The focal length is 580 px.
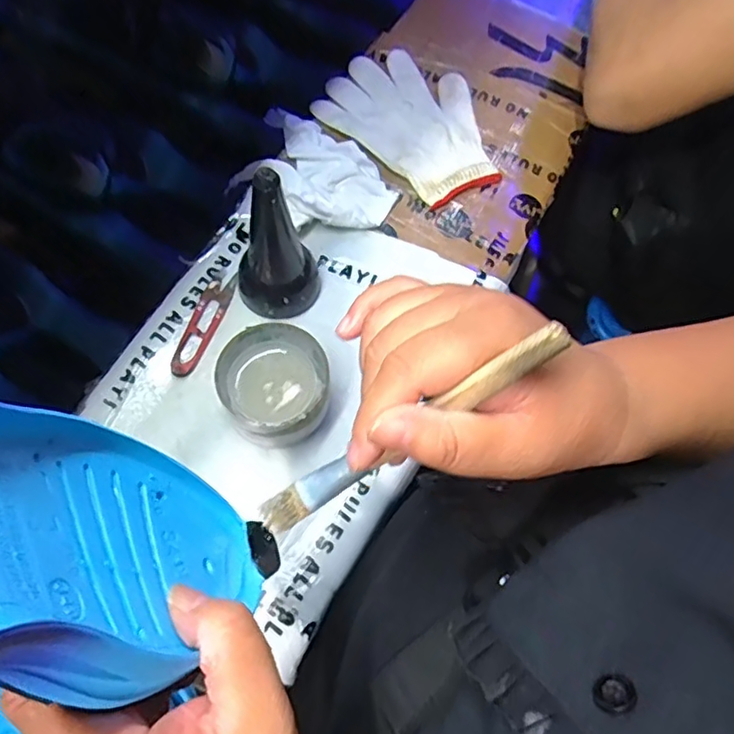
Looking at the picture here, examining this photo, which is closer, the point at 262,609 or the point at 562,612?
the point at 562,612

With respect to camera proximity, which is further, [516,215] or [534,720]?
[516,215]

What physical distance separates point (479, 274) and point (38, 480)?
425mm

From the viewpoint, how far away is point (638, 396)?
24.5 cm

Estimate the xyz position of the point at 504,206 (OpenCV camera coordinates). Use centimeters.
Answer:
(13.5, -15.8, 57.4)

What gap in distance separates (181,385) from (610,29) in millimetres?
468

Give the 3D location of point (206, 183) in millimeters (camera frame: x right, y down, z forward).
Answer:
(-178, -203, 647)

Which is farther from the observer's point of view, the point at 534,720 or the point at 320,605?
the point at 320,605

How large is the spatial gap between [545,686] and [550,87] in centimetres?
63.3

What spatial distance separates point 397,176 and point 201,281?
0.22 metres

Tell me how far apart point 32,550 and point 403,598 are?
18.9 centimetres

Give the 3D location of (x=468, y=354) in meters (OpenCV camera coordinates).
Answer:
(0.036, -0.004, 0.208)

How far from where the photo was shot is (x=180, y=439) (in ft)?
1.51

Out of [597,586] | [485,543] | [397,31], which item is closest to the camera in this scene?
[597,586]

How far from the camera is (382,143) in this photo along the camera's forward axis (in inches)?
22.74

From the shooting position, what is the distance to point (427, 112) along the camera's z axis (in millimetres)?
599

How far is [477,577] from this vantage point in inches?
10.98

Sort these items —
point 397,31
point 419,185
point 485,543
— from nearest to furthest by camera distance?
point 485,543, point 419,185, point 397,31

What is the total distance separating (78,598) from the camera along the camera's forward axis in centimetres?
17.6

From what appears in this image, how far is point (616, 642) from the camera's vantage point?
0.18m

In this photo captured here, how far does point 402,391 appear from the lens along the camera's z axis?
0.21 m

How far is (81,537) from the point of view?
0.19 meters

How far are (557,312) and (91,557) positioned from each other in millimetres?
1228
